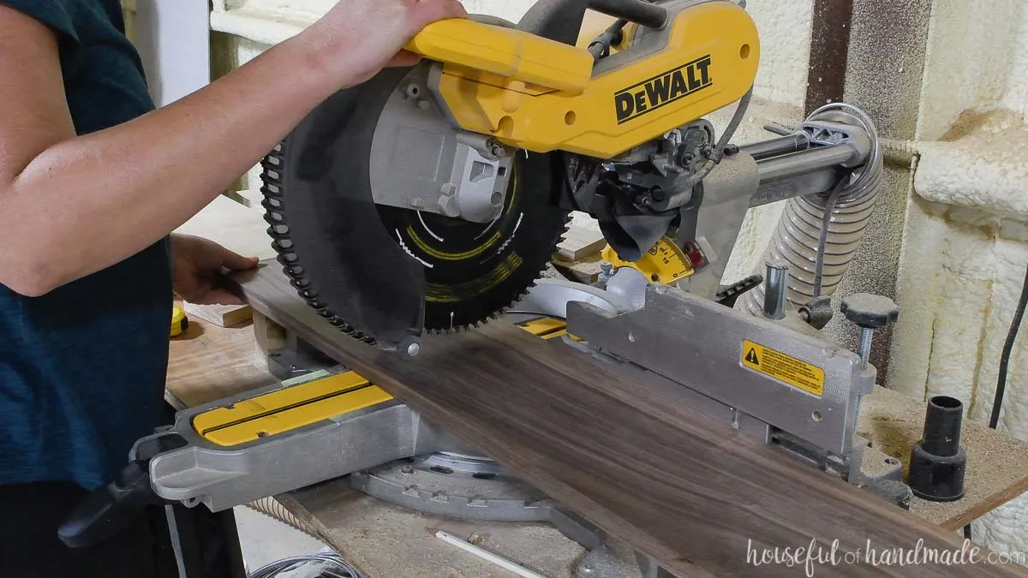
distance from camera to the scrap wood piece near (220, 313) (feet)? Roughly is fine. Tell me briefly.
Somewhere near 6 ft.

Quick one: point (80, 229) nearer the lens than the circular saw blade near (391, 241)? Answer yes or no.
Yes

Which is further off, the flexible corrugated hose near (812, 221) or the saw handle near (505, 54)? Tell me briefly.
The flexible corrugated hose is further away.

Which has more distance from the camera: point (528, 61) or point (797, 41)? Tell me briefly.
Point (797, 41) is further away.

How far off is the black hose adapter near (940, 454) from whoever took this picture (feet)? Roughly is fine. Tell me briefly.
Estimated at 4 ft.

